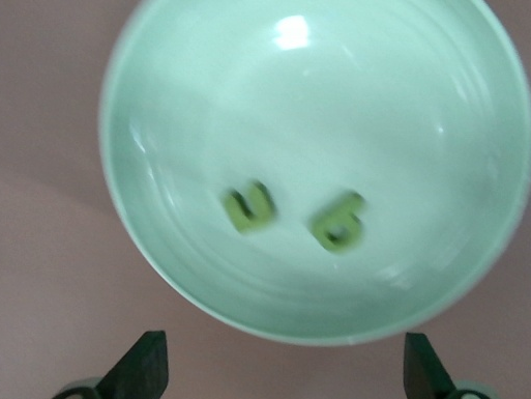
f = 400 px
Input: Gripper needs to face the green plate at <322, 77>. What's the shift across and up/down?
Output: The gripper is lined up with the green plate at <322, 77> once it moves 0.016 metres to the right and 0.120 metres up.
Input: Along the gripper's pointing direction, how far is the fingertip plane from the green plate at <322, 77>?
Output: To be level with the green plate at <322, 77>, the gripper must still advance 0.039 metres.
